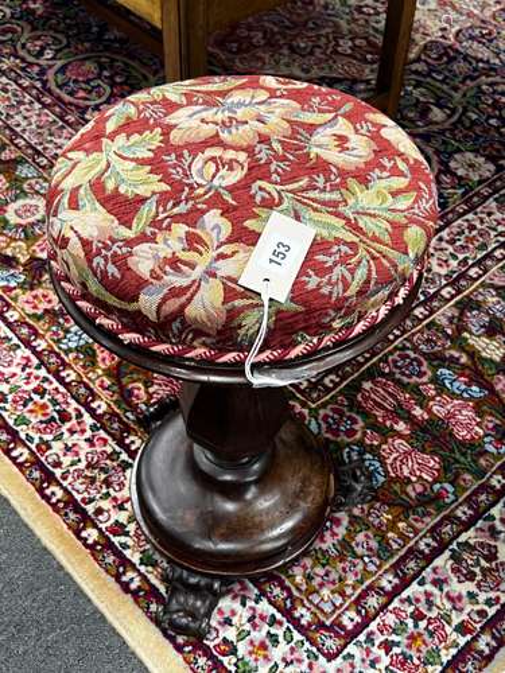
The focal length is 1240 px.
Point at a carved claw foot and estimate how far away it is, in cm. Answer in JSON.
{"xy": [190, 602], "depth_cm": 128.7}
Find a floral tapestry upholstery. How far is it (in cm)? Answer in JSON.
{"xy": [217, 203], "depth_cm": 102.6}
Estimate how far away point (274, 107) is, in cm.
113.2
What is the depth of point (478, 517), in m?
1.400
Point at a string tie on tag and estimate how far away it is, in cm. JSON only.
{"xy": [257, 346], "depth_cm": 99.4}
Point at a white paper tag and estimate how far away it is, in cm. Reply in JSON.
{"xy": [278, 256], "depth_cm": 99.5}
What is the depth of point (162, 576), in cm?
133.5
